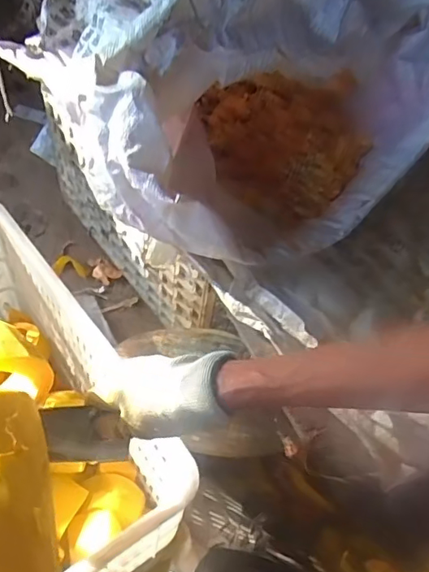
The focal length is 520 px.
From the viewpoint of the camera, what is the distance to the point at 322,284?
22.58 inches

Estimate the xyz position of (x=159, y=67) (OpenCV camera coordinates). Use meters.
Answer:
(-0.054, -0.205, 0.500)

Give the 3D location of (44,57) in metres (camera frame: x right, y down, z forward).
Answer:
(-0.228, -0.302, 0.683)

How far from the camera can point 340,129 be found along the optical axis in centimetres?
65.6

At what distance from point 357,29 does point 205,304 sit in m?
0.380

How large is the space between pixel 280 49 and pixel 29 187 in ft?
2.397

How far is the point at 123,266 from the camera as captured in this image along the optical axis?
962 mm

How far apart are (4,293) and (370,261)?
576 millimetres

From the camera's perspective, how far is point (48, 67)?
67.9 centimetres

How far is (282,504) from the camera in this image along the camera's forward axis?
77.5 centimetres

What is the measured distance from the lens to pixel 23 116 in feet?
3.934

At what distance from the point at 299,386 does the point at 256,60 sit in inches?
12.98

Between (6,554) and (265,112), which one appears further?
(265,112)

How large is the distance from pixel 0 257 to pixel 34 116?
1.785ft

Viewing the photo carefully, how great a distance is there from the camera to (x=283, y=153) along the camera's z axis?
655mm

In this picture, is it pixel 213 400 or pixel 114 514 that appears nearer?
pixel 213 400

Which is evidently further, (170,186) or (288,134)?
(288,134)

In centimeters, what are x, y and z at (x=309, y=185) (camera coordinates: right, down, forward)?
(10.7, -11.6, 63.7)

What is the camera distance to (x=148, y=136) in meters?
0.475

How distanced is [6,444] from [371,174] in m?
0.469

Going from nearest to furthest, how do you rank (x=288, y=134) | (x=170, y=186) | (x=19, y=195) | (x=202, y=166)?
1. (x=170, y=186)
2. (x=202, y=166)
3. (x=288, y=134)
4. (x=19, y=195)

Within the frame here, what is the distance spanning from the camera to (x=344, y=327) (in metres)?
0.544

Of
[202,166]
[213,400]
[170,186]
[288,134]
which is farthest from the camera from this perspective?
[288,134]
